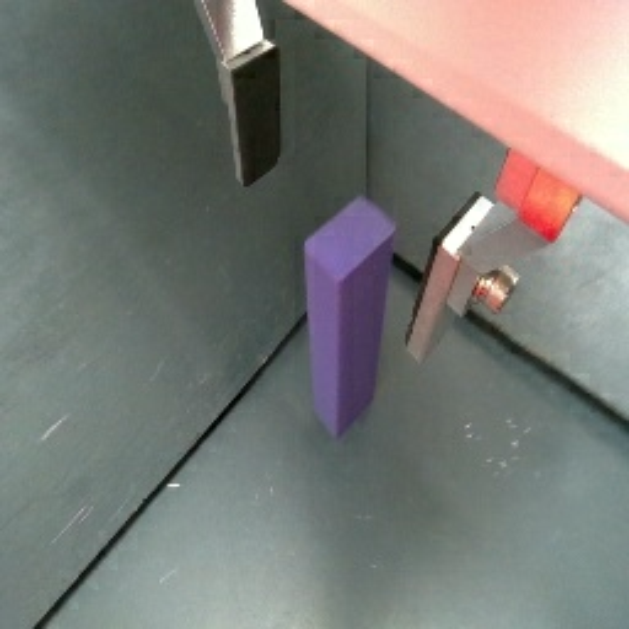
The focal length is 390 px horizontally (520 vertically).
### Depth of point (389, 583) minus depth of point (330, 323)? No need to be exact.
About 1 inch

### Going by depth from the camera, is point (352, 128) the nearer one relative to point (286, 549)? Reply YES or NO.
NO

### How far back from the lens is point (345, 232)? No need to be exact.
About 6 inches

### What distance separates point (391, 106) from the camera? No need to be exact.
About 11 inches

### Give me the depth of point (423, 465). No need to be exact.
About 8 inches

